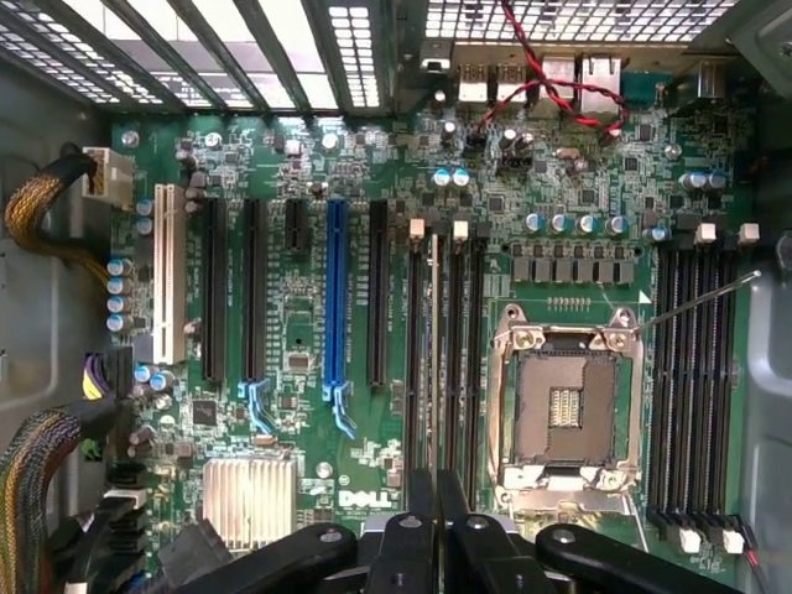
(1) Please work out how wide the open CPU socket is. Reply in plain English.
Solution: The estimated width of the open CPU socket is 7.8 cm.
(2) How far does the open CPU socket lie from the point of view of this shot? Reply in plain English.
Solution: In camera coordinates, the open CPU socket has a depth of 24.5 cm.
